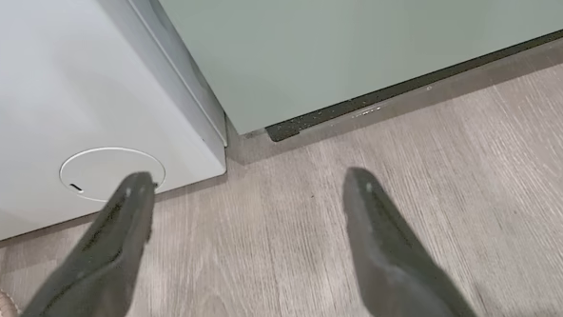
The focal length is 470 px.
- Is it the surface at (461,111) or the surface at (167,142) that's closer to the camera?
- The surface at (167,142), by the look of it.
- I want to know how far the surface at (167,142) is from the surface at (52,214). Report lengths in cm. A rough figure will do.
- Around 20 cm.
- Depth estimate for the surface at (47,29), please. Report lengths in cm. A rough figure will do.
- It's roughly 32 cm from the lens.
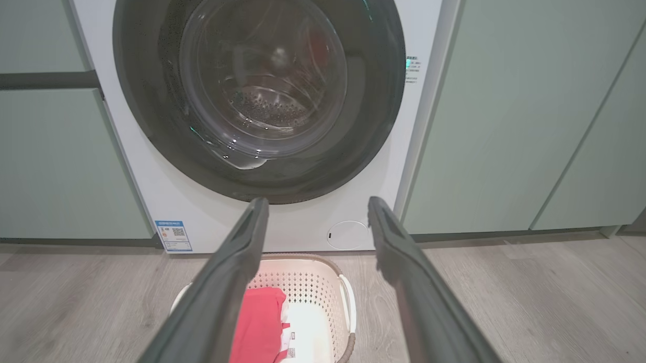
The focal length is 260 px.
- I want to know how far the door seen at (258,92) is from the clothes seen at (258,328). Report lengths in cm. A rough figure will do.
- Around 45 cm.
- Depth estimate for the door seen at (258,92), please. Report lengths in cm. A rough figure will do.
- It's roughly 50 cm from the lens.
